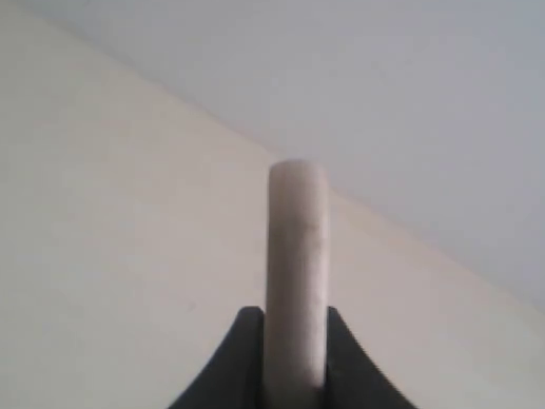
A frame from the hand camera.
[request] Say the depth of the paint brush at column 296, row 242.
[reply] Looks like 8.9cm.
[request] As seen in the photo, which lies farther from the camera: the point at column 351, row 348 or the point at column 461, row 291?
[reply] That's the point at column 461, row 291.
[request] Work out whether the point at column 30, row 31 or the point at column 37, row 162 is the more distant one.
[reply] The point at column 30, row 31, by depth.
